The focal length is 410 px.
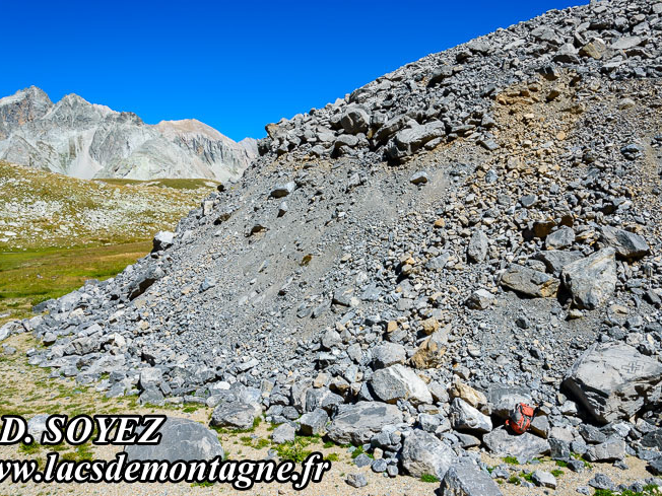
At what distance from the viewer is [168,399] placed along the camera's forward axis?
671 inches

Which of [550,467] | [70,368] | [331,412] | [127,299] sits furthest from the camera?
[127,299]

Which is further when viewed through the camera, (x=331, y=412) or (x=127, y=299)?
(x=127, y=299)

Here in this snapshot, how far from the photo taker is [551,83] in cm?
2437

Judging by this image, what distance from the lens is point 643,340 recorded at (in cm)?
1363

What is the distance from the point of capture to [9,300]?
40079 millimetres

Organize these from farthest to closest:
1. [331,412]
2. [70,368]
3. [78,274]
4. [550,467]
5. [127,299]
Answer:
[78,274], [127,299], [70,368], [331,412], [550,467]

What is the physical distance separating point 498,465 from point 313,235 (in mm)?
15554

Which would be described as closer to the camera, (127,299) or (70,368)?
(70,368)

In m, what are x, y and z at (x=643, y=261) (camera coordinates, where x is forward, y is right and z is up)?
(15.59, 11.91, -0.50)

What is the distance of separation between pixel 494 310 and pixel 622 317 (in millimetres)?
4205

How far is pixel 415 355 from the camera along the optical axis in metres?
15.4

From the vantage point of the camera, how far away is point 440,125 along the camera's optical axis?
2471 cm

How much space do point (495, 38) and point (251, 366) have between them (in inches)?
1157

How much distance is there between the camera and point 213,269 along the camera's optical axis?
26095 mm

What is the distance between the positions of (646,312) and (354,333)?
10.5m

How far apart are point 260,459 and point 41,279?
5141cm

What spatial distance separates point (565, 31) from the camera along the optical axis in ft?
91.0

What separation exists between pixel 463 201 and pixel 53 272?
56.2m

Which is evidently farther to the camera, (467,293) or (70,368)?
(70,368)

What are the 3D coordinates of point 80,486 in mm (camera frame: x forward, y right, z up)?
(11389, -7078, -6745)

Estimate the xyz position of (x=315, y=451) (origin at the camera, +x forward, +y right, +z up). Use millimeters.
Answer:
(12535, -490, -6312)

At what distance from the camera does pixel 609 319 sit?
1458cm
